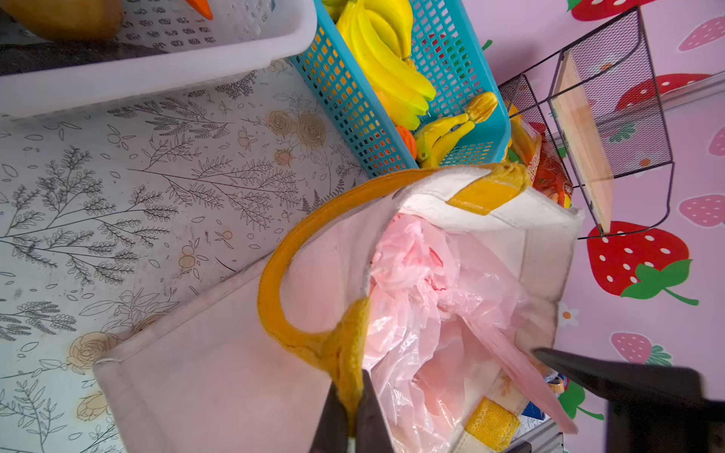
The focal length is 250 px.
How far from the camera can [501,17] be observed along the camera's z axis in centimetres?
45.9

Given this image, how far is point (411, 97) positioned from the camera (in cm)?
35.2

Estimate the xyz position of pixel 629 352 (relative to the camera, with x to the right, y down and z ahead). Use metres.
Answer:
(0.658, 0.254, 0.599)

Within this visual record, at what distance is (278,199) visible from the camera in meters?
0.296

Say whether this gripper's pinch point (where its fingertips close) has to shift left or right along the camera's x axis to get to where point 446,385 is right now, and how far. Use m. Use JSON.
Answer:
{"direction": "right", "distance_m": 0.080}

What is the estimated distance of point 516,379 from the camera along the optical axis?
20.1 cm

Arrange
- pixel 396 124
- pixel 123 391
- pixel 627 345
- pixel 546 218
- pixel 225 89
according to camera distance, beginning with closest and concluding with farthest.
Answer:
1. pixel 546 218
2. pixel 123 391
3. pixel 225 89
4. pixel 396 124
5. pixel 627 345

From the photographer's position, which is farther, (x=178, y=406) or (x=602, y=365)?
(x=178, y=406)

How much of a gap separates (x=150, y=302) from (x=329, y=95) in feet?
0.908

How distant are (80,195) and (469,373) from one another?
0.347 m

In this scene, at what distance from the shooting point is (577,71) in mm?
451

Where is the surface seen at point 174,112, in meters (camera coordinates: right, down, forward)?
(-0.172, -0.113, 0.245)

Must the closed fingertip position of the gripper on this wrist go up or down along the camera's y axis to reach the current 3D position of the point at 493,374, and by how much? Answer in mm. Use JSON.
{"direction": "down", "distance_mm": 56}

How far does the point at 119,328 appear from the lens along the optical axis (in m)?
0.210

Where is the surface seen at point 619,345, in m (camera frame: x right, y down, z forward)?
(0.651, 0.244, 0.615)

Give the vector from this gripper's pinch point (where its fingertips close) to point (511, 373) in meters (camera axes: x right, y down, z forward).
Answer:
(0.129, 0.051, 0.108)

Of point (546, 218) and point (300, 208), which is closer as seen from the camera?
point (546, 218)

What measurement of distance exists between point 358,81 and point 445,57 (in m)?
0.245

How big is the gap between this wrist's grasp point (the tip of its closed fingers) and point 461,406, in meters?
0.164

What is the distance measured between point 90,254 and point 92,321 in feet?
0.165

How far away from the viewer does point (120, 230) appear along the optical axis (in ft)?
0.706

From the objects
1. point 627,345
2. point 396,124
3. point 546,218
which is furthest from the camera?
point 627,345

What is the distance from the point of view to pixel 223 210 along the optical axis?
26.2cm

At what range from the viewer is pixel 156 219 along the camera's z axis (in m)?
0.230

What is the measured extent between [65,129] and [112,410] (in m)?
0.213

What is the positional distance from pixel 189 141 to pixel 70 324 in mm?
170
